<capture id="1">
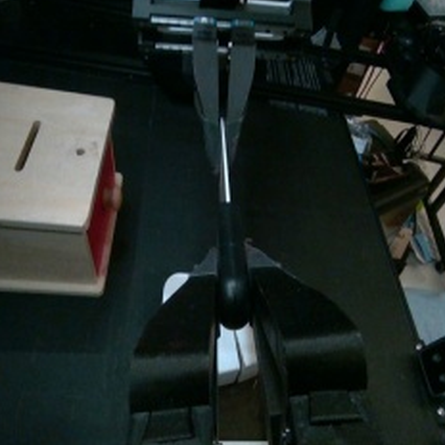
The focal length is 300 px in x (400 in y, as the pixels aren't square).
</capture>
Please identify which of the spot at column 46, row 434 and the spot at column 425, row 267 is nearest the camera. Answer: The closer one is the spot at column 46, row 434.
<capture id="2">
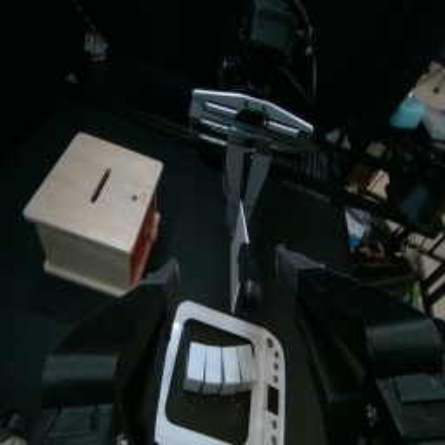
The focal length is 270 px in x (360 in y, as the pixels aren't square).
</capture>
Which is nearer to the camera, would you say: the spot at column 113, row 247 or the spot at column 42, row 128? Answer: The spot at column 113, row 247, it seems.
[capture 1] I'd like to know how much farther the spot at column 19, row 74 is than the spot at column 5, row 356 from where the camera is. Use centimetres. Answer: Around 21.3 cm deeper.
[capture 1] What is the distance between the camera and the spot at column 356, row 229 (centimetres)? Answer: It's 49.3 cm away.
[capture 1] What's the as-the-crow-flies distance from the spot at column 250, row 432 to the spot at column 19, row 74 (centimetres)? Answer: I get 58.9 cm.
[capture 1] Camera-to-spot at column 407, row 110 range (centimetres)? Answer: I'd estimate 66.1 cm.
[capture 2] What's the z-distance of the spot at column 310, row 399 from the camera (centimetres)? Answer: Looks like 44.5 cm.
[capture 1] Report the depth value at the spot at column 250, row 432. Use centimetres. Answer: Approximately 31.6 cm.
